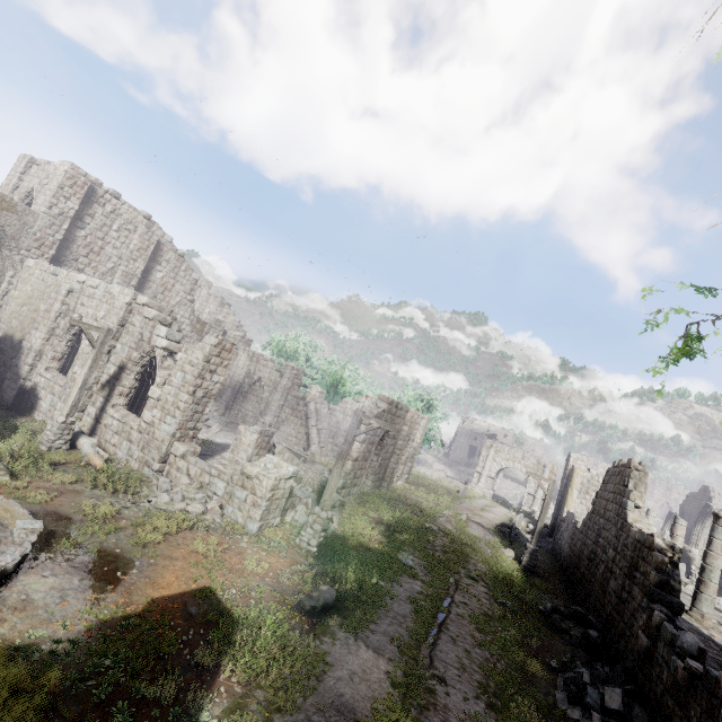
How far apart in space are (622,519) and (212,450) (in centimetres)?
1877

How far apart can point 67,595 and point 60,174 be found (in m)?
23.6

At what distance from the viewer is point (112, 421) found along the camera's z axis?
14.9m

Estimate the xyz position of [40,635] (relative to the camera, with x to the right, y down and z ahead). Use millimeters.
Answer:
(-4980, 4262, 5602)

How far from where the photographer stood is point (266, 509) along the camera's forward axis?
37.9ft

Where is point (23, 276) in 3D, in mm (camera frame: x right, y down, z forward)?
(-18529, -4609, 19797)

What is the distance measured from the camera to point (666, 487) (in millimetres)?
57188

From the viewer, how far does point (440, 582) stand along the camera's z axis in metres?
12.6

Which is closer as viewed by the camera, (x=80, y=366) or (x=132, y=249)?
(x=80, y=366)

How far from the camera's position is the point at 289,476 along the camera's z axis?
1223 centimetres

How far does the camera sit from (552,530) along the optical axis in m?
28.4

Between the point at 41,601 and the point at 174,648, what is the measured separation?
2.41m

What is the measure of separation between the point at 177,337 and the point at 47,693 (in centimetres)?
1264

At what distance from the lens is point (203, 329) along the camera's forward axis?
1277 inches

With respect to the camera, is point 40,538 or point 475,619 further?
point 475,619

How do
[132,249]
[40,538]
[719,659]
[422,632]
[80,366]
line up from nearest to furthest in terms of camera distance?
[40,538] → [422,632] → [719,659] → [80,366] → [132,249]

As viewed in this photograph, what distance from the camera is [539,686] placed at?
911cm

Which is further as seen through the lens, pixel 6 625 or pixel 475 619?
pixel 475 619

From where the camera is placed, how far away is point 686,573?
934 inches

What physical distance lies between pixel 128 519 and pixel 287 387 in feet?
63.0

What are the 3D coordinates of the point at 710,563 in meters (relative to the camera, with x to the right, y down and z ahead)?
(12.96, 7.52, 13.40)

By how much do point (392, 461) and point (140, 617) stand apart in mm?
19013

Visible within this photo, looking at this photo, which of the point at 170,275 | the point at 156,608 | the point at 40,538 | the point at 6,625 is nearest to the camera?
the point at 6,625
